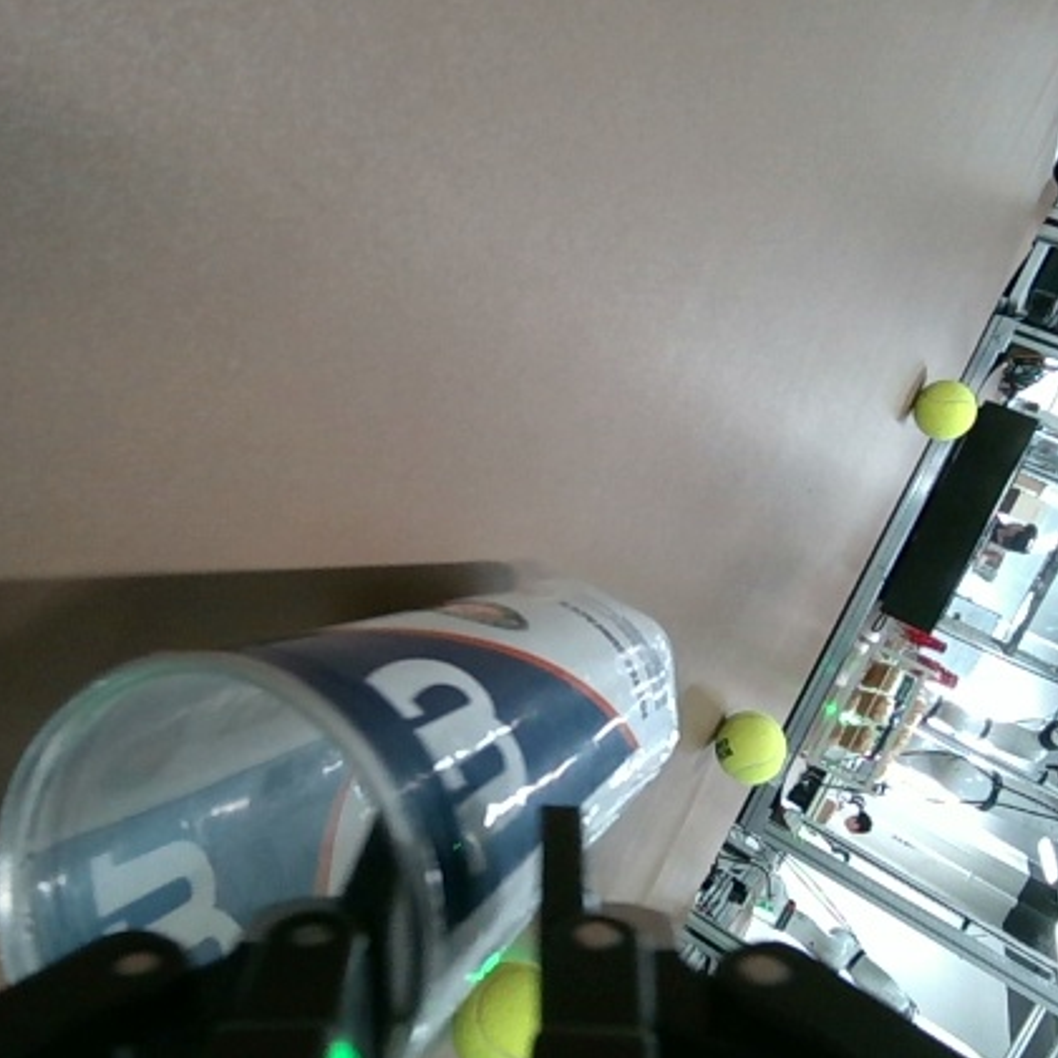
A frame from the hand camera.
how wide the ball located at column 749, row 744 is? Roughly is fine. My estimate is 6 cm.
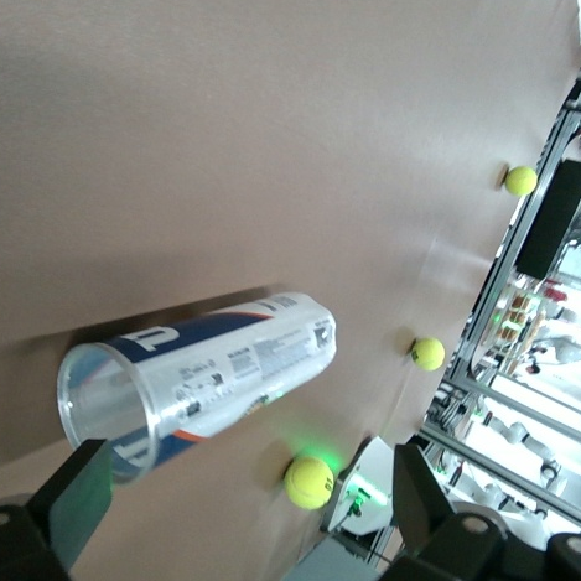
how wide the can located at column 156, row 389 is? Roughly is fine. My estimate is 7 cm.
